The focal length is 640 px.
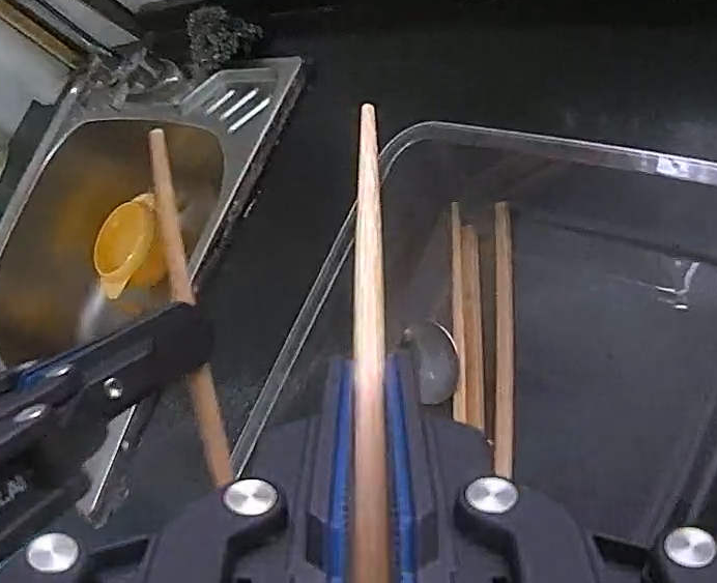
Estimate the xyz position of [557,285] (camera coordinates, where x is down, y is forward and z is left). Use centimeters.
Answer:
(-0.2, 29.4, -9.6)

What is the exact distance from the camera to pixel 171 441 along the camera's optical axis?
0.419 meters

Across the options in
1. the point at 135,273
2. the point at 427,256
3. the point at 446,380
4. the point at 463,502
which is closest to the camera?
the point at 463,502

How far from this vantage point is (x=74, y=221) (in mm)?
803

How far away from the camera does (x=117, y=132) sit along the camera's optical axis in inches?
29.69

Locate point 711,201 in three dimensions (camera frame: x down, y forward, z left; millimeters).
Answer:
(-34, 230, -145)

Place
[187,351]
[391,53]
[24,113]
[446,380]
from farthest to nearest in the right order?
1. [24,113]
2. [391,53]
3. [446,380]
4. [187,351]

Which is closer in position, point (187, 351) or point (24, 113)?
point (187, 351)

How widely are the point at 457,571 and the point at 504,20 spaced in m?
0.385

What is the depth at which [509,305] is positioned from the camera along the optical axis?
11.87 inches

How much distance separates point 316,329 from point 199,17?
34.1 cm

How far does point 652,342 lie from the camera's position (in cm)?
25.8

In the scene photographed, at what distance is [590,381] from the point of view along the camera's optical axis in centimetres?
26.9

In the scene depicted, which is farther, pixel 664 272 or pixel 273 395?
pixel 273 395

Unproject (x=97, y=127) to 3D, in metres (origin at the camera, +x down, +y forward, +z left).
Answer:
(-0.206, 0.755, 0.341)

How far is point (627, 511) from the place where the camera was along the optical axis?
238mm

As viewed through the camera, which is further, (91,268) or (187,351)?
(91,268)

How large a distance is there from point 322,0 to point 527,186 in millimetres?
300

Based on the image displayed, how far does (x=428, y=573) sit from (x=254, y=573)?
0.021 m

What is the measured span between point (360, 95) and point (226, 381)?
0.718 feet

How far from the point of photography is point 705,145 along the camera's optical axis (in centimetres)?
27.2

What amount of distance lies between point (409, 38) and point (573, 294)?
0.239m

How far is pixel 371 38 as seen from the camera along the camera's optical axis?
0.454 metres
